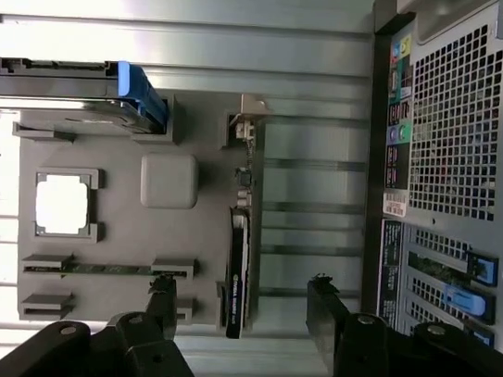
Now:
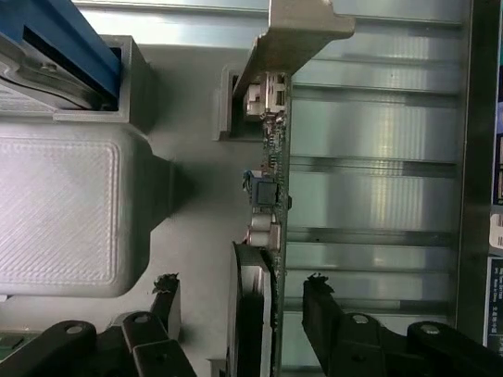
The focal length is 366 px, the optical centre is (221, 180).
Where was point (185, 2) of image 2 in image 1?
[201, 63]
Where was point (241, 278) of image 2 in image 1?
[233, 222]
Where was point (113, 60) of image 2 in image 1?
[164, 106]
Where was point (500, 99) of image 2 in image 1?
[389, 124]
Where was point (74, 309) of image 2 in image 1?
[133, 251]
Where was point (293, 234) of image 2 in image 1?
[267, 206]
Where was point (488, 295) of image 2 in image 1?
[382, 242]
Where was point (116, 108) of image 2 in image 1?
[164, 132]
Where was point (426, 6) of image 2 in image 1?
[348, 65]
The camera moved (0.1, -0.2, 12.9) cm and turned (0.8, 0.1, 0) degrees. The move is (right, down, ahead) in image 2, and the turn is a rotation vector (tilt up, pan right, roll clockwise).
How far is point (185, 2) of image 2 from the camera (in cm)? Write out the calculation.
In image 1: (201, 63)
Lens distortion: small
Corrected for the turn = (201, 63) rotated by (-0.8, -0.1, 0) degrees = (200, 69)
Shift in y = 69 - 2 = 67 px
Pixels from centre = 69 - 180 = -111 px
Depth = (focal length * move down - pixels from centre * move ahead) / shift = (366 * (-0.2) - (-111) * 12.9) / 67 = (-73.2 - (-1431.9)) / 67 = 1358.7 / 67 = 20.3 cm
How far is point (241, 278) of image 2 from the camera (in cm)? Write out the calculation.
In image 1: (233, 222)
Lens distortion: small
Corrected for the turn = (233, 222) rotated by (-0.8, -0.1, 0) degrees = (232, 227)
Shift in y = 227 - 278 = -51 px
Pixels from centre = 227 - 180 = 47 px
Depth = (focal length * move down - pixels from centre * move ahead) / shift = (366 * (-0.2) - 47 * 12.9) / (-51) = (-73.2 - 606.3) / (-51) = -679.5 / (-51) = 13.3 cm
